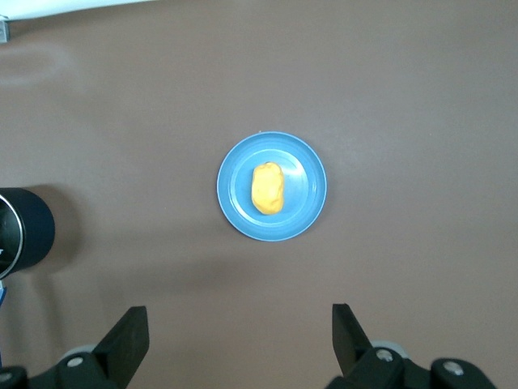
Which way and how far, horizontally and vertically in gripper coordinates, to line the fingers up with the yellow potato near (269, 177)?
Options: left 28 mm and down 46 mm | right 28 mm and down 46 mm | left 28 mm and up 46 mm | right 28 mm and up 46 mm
right 28 mm and up 46 mm

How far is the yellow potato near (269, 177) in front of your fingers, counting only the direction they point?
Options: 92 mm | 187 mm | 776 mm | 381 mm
381 mm

